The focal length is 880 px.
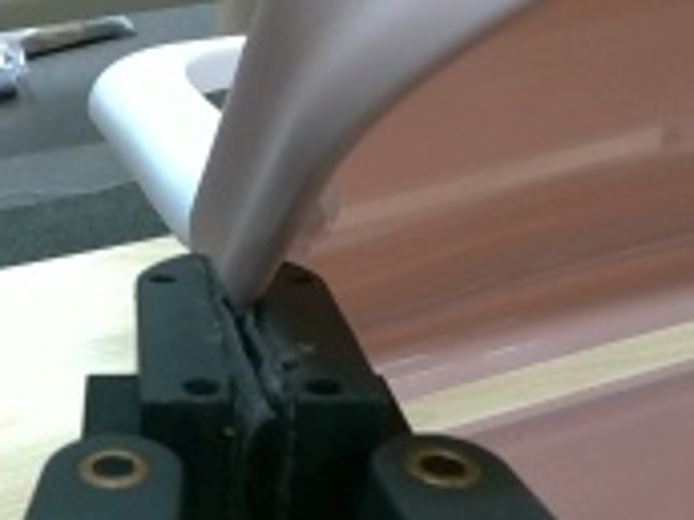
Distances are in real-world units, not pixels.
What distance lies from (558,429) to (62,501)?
18.8 centimetres

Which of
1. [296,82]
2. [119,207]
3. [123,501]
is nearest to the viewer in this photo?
[123,501]

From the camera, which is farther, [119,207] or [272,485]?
[119,207]

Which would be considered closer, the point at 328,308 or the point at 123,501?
the point at 123,501

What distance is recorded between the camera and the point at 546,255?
0.200 meters

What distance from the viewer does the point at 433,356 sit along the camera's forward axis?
0.637 ft

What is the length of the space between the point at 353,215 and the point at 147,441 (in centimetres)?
10.9

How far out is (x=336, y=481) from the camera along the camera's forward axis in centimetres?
7.9

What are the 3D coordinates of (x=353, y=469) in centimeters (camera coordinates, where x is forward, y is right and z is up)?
(7.9, 0.0, -1.9)

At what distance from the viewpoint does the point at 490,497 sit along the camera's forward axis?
0.070m

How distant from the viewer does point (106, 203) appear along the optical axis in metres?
1.547

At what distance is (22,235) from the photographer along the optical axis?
4.733ft

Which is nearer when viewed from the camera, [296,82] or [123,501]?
[123,501]

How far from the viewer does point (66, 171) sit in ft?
5.311

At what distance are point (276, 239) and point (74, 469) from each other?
3.7 centimetres

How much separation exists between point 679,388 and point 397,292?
0.325 feet

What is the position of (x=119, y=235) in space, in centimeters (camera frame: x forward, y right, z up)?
(146.8, -39.2, 4.2)

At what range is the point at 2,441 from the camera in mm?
347

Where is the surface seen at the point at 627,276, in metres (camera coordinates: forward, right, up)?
(0.212, 0.060, -0.004)

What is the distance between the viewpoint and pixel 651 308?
0.216 meters

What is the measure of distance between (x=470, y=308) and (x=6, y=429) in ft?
0.786

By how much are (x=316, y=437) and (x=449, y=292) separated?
116 millimetres

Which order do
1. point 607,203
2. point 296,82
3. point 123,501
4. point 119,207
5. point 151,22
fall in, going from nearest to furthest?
point 123,501
point 296,82
point 607,203
point 119,207
point 151,22
